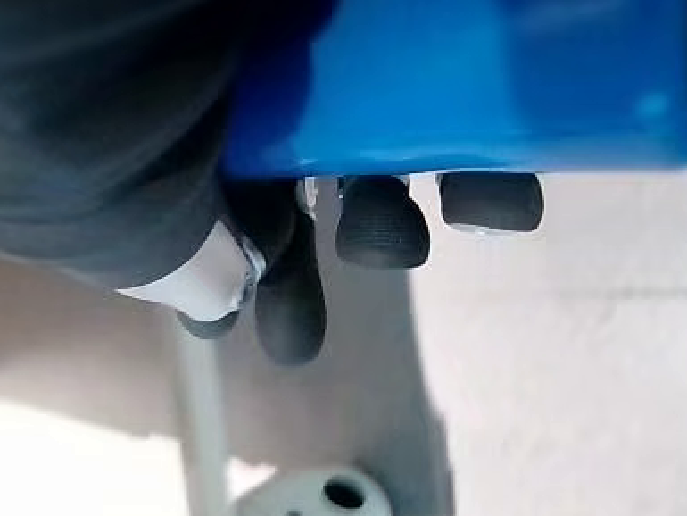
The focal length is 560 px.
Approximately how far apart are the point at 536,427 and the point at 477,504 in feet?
0.322

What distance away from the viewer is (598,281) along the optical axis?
453 millimetres

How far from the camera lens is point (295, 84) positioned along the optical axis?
0.289 feet

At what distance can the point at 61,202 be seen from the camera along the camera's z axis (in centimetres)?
7.1

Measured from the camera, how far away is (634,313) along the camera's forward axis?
0.439m

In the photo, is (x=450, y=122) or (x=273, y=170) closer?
(x=450, y=122)

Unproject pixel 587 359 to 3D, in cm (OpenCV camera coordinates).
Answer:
(19.3, 8.1, 45.6)

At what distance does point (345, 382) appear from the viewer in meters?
0.583

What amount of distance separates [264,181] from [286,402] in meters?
0.541

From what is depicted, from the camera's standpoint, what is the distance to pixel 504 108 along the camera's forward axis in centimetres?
7.3

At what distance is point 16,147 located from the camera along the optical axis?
2.35 inches

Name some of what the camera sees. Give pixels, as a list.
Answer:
- castor (332, 513)

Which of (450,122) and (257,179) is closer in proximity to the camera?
(450,122)

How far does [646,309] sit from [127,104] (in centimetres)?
44.9

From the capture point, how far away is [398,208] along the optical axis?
14.1 centimetres

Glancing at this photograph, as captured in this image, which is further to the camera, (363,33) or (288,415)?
(288,415)

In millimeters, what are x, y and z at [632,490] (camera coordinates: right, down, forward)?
(222, 179, 439)
